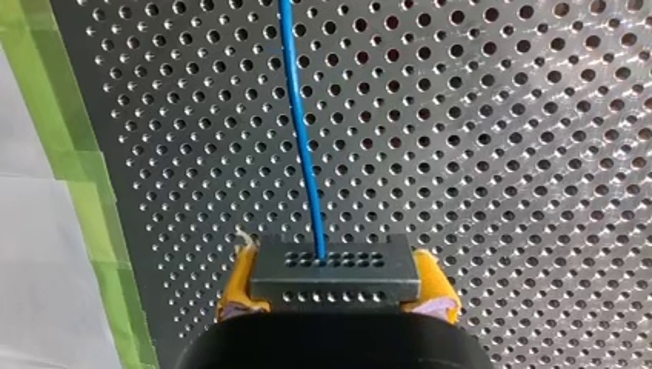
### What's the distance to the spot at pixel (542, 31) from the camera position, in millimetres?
Close to 286mm.

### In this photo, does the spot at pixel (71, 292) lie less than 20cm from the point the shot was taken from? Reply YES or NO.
NO

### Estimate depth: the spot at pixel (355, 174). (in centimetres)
It's about 35cm away.

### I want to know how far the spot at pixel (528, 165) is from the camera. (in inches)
Its depth is about 13in.

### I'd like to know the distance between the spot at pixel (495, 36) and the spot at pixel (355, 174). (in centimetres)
roughly 13cm

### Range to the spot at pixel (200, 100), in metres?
It's 0.34m away.

